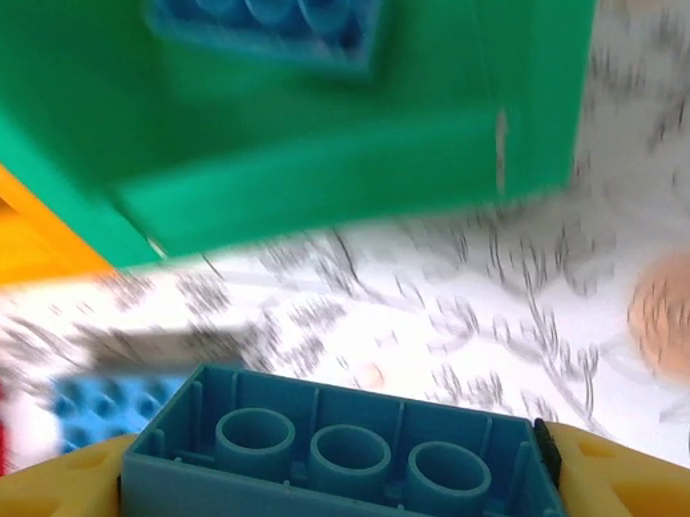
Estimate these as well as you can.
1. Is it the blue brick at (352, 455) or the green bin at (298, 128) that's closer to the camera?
The blue brick.
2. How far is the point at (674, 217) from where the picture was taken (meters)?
About 0.143 m.
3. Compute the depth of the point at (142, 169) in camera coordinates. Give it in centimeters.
About 13.9 cm.
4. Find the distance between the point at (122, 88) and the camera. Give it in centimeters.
About 13.6 cm.
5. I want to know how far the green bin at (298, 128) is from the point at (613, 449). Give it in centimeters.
About 12.0 cm.
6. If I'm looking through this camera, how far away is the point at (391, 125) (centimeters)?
About 11.7 cm.
